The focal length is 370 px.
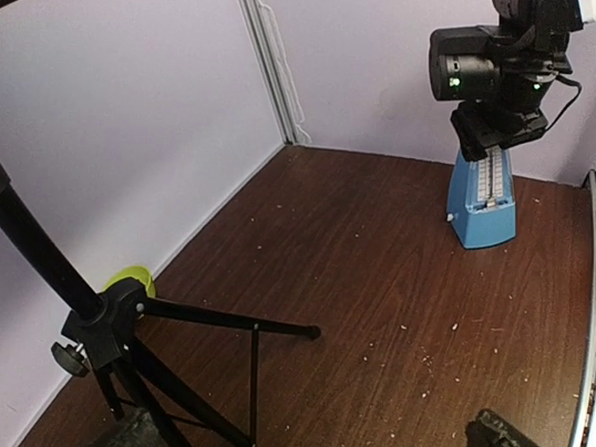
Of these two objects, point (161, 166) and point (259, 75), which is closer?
point (161, 166)

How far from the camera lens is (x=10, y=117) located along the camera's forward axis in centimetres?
43.1

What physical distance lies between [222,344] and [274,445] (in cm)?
17.7

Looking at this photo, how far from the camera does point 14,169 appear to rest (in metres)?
0.452

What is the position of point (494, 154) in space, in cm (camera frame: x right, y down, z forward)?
(27.1, -9.9, 46.2)

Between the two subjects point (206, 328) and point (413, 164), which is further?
point (413, 164)

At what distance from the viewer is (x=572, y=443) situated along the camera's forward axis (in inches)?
11.08

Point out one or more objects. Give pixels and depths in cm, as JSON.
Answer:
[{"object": "tripod hub", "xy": [105, 323], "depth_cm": 20.0}]

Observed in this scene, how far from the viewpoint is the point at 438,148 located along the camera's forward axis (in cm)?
77.8

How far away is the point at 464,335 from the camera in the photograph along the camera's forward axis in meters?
0.430

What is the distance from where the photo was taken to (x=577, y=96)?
522 millimetres

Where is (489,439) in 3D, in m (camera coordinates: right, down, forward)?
(0.048, 0.054, 0.074)

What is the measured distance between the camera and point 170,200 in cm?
70.8

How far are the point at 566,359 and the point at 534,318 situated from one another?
0.242 feet

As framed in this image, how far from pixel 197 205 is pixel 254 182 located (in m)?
0.141

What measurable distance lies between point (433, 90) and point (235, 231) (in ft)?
1.571

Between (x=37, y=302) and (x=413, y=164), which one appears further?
(x=413, y=164)

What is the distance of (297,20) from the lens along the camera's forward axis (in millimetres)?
751
